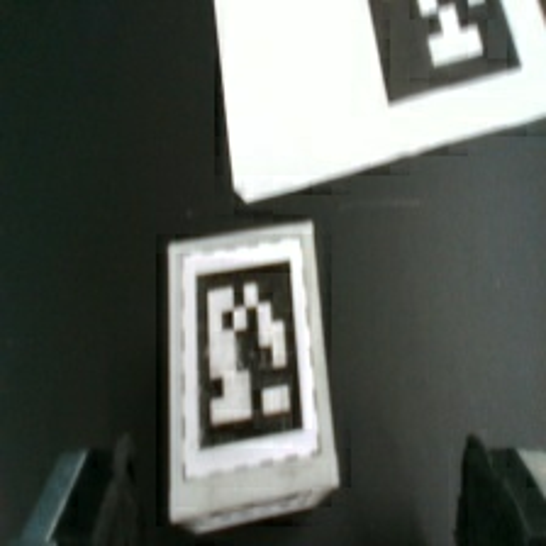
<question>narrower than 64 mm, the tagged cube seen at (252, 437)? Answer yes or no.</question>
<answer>Yes</answer>
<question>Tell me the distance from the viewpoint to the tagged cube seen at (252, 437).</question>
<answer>7.2 cm</answer>
